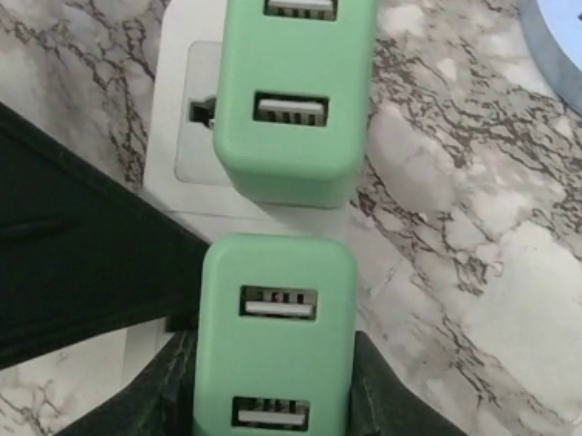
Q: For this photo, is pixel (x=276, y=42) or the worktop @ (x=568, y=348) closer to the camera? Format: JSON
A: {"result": "pixel (x=276, y=42)"}
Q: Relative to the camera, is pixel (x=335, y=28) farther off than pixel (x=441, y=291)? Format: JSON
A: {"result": false}
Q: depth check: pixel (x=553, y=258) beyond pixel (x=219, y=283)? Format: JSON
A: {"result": true}
